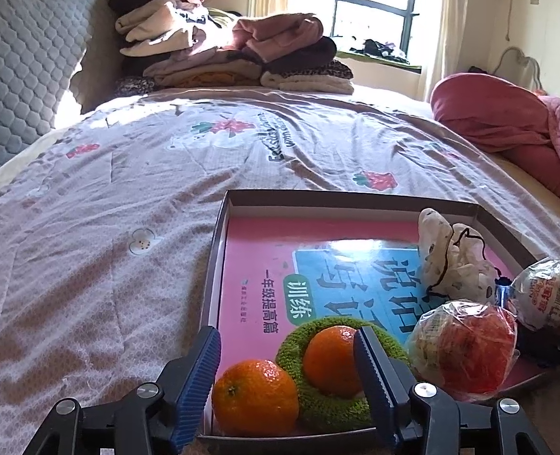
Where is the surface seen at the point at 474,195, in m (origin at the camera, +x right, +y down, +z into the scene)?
(0.313, -0.059, 0.402)

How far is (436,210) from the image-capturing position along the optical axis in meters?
0.309

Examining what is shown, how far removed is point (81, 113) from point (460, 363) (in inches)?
43.92

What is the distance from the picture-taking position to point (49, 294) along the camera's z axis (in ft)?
0.569

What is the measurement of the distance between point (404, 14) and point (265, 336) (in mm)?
3889

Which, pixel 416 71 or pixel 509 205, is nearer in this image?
pixel 509 205

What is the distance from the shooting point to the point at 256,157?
41.9 centimetres

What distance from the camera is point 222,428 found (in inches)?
4.23

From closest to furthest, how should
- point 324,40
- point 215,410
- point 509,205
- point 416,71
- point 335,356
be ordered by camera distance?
point 215,410 → point 335,356 → point 509,205 → point 324,40 → point 416,71

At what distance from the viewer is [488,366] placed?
0.331 ft

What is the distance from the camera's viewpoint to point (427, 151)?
531mm

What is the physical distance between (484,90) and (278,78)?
74.3 centimetres

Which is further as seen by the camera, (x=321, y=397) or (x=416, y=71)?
(x=416, y=71)

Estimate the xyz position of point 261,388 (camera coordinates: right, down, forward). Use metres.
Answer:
(-0.009, 0.068, 0.112)

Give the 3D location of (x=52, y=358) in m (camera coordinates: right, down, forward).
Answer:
(-0.151, 0.080, 0.136)

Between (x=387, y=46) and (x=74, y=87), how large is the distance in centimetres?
304.1

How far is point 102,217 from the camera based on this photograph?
270mm

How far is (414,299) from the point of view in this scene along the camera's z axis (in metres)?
0.208

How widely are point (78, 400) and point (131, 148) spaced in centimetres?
40.4

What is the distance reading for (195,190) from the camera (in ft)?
1.059

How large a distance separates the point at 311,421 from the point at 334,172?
341 millimetres

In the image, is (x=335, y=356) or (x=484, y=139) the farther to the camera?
(x=484, y=139)

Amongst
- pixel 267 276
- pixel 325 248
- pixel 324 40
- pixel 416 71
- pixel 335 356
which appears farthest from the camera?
pixel 416 71
